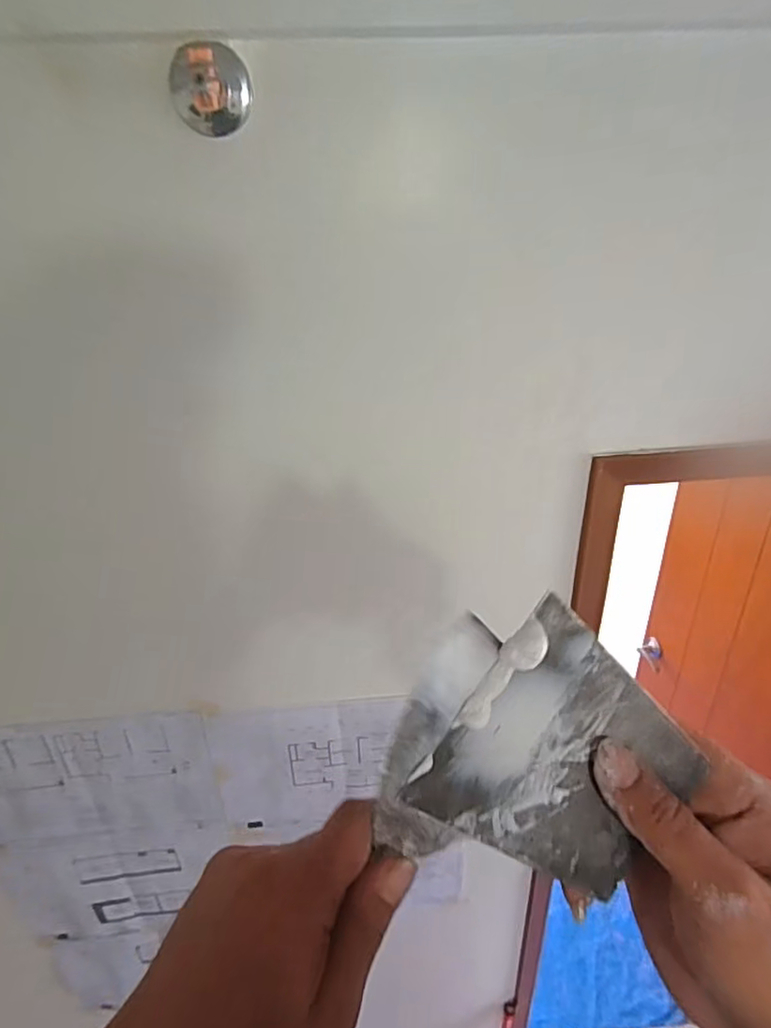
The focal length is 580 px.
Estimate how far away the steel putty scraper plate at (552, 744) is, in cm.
24.9
